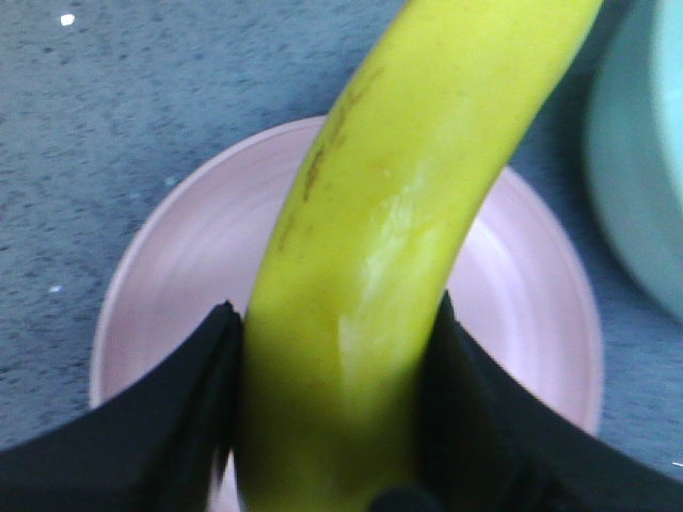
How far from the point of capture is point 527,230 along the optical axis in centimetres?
22.9

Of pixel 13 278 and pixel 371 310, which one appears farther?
pixel 13 278

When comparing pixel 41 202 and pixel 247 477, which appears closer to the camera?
pixel 247 477

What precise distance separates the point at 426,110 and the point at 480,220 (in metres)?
0.144

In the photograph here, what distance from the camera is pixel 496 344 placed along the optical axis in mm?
232

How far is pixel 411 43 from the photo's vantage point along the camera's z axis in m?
0.105

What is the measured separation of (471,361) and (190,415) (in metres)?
0.049

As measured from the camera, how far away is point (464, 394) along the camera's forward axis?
0.301ft

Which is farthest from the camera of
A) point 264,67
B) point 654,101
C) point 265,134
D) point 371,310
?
point 264,67

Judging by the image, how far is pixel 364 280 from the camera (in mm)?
97

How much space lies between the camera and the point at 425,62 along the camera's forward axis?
102mm

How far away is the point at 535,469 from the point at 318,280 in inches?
1.87

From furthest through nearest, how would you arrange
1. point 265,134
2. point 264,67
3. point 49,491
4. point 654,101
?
point 264,67, point 265,134, point 654,101, point 49,491

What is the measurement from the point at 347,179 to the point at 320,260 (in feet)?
0.053

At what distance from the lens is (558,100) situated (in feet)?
0.871

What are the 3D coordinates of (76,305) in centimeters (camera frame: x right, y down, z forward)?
(-10.9, 3.0, 21.5)

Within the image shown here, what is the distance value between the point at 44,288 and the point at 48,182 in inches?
1.75

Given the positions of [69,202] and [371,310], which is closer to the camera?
[371,310]

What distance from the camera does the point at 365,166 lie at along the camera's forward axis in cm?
9.9

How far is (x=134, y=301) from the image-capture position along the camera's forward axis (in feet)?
0.657

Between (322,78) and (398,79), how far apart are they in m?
0.154

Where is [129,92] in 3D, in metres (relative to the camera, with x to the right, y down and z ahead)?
(-0.095, -0.062, 0.234)

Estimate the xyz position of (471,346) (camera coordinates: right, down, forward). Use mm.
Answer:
(25, 22, 101)
